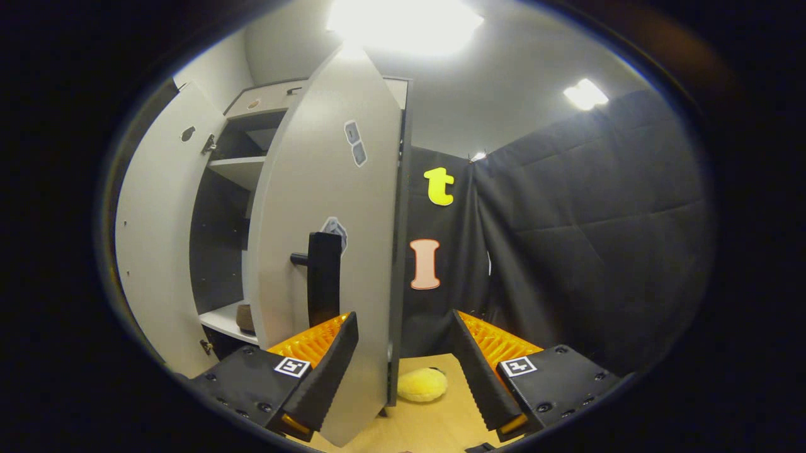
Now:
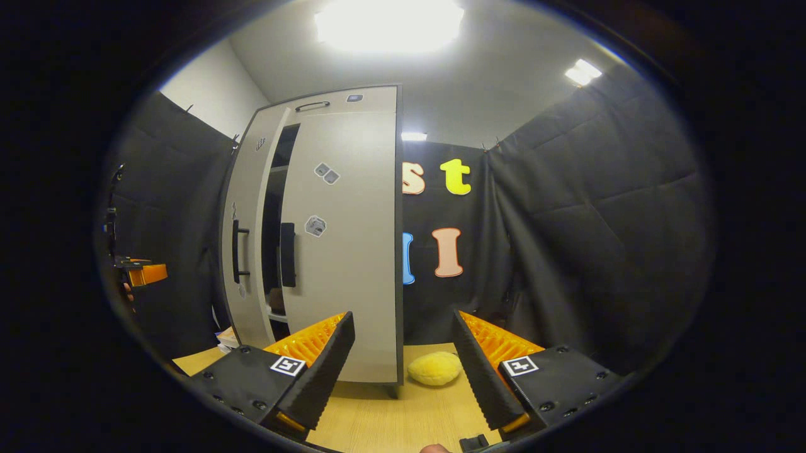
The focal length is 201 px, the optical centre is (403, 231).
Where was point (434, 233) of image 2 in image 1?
[413, 243]
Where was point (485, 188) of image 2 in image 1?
[467, 201]
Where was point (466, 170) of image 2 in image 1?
[450, 180]
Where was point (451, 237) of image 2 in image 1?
[429, 249]
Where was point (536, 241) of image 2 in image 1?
[517, 258]
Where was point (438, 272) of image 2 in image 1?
[414, 283]
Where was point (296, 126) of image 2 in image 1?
[283, 110]
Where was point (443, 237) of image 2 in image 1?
[421, 248]
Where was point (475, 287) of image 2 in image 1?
[451, 301]
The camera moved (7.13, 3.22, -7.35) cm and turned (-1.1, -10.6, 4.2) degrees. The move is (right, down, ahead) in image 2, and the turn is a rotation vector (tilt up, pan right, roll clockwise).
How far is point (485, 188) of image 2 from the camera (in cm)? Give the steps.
Same point in image 1: (467, 201)
Lens distortion: too large to triangulate
Depth ≈ 115.1 cm
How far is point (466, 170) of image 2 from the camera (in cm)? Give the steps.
Same point in image 1: (450, 180)
Lens distortion: too large to triangulate
Depth ≈ 117.0 cm
